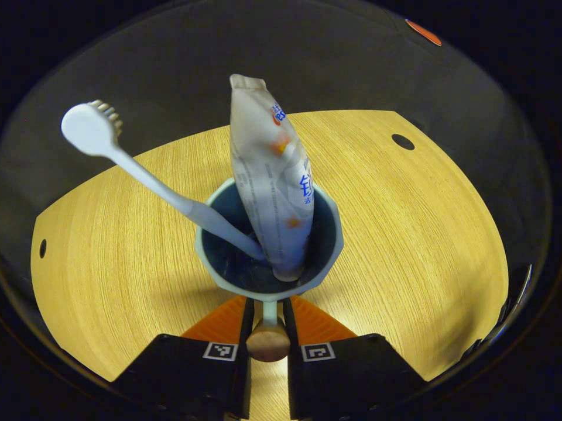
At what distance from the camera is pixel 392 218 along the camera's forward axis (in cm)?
24.4

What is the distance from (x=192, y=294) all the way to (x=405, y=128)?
595 mm

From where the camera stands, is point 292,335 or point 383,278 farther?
point 383,278

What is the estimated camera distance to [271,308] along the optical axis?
10.1 centimetres

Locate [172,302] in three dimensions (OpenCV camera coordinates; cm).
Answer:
(-13.4, 13.3, 18.0)

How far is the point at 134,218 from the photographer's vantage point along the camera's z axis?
234mm

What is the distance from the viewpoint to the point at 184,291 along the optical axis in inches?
7.44

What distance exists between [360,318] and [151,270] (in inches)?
11.00

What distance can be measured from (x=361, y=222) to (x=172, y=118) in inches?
13.57

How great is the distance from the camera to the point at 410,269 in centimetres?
20.6

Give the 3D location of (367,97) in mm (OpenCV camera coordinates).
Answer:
(216, -305, 334)

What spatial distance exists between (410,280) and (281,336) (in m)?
0.225

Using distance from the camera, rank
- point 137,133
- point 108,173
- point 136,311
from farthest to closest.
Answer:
point 108,173
point 137,133
point 136,311

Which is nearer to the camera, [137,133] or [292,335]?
[292,335]

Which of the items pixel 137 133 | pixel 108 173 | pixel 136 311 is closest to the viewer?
pixel 136 311

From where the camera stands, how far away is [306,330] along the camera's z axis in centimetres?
7.8

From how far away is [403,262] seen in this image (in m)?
0.212

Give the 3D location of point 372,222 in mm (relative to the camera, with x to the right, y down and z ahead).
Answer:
(128, 18, 239)

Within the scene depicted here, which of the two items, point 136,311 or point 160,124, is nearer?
point 136,311

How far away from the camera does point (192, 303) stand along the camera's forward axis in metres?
0.182

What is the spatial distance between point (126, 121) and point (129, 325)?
361 millimetres

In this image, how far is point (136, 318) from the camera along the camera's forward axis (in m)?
0.160

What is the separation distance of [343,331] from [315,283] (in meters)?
0.036
